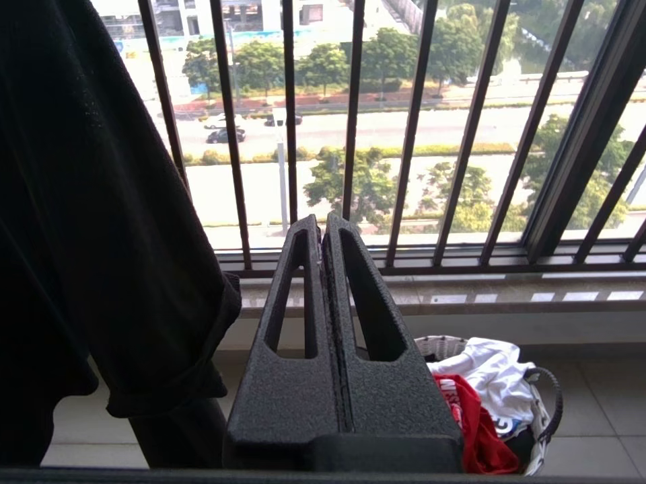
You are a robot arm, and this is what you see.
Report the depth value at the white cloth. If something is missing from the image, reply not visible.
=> Roughly 91.7 cm.
